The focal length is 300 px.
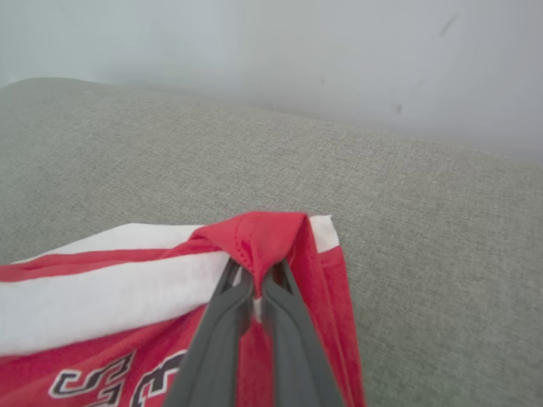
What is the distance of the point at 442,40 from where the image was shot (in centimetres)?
24.9

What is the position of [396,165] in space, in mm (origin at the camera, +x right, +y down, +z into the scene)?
(77, -24, 185)

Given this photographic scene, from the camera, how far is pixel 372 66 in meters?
0.300

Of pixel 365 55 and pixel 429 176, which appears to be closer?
pixel 429 176

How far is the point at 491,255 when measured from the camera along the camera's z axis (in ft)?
0.458

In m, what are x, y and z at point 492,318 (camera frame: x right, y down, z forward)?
(0.091, 0.048, 0.122)

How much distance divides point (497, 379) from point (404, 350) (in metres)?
0.034

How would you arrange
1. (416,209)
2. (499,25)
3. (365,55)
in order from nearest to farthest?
(416,209), (499,25), (365,55)

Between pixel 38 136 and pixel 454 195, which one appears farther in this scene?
pixel 38 136

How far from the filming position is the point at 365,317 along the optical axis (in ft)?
0.422

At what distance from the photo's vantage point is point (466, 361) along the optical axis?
4.48 inches

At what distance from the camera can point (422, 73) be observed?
28.0 centimetres

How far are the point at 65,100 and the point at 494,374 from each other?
412mm

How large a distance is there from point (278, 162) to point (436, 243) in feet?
0.340

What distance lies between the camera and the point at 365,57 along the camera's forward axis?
0.973 ft

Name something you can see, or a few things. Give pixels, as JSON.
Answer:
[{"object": "pale wall", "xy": [297, 52]}]

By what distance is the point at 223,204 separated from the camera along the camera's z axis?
0.179 meters

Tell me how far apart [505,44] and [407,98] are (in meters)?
0.092
